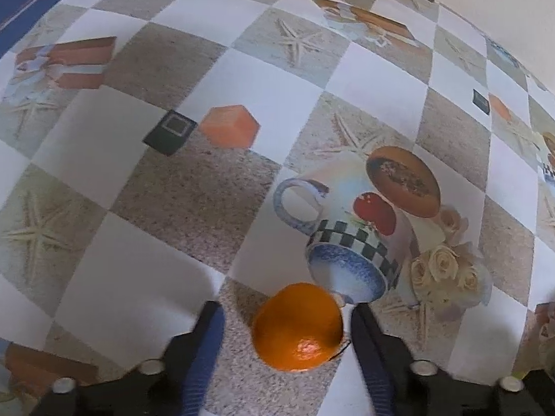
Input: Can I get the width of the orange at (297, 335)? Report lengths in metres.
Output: Approximately 0.036 metres
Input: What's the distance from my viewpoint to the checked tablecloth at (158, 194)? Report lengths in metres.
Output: Approximately 0.141 metres
